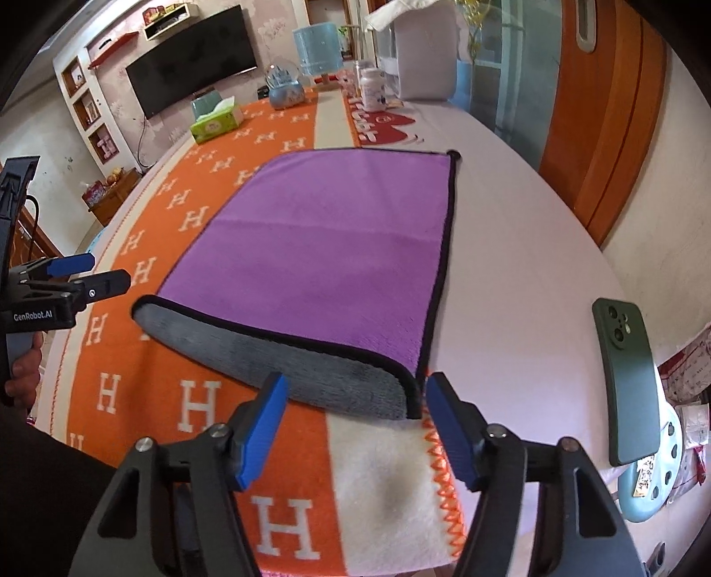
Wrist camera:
1. From the camera, how far is the spot at pixel column 257, row 95?
63.1 inches
2. Checking: how far is the spot at pixel column 508, row 311 from my camera right now?
7.8 inches
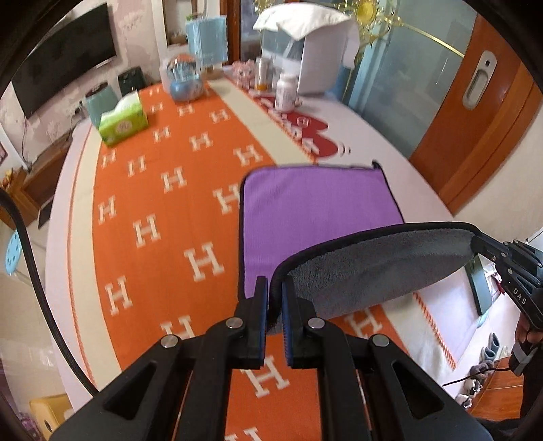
3. From the camera, how far is the spot at pixel column 193, row 357?
2.5 inches
4. Checking: how far is the spot at pixel column 216, row 195 from my camera right now?
13.2 inches
